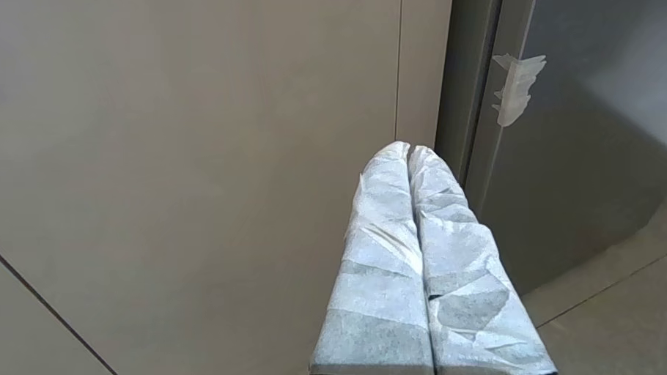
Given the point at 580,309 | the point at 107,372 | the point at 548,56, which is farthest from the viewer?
the point at 580,309

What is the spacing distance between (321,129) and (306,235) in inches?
7.32

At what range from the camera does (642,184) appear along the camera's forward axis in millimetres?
943

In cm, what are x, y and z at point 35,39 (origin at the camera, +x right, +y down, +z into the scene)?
(-22.8, -11.4, 38.1)

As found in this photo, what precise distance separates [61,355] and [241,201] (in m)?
0.32

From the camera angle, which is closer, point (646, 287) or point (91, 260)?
point (91, 260)

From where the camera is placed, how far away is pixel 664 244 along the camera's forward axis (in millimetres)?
1136

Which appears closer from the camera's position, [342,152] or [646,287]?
[342,152]

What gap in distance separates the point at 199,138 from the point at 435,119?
0.31 m

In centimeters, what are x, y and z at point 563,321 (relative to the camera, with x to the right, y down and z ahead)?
(50.5, 29.6, 102.0)

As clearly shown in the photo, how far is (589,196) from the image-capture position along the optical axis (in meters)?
0.84

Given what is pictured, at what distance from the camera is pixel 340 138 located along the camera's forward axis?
59.1cm

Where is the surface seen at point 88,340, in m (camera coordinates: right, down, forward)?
(-0.319, 0.199, 0.645)

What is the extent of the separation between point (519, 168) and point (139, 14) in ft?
1.66

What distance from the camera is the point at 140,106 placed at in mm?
454

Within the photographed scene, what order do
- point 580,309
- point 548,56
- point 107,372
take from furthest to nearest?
point 580,309
point 107,372
point 548,56

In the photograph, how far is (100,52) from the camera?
407 millimetres

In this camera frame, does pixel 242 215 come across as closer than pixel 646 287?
Yes

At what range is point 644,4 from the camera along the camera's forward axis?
0.54 metres

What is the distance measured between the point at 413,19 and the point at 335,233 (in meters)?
0.33

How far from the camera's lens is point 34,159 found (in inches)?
17.57

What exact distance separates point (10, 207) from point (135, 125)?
14.0 cm

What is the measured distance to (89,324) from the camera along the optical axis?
2.049 feet
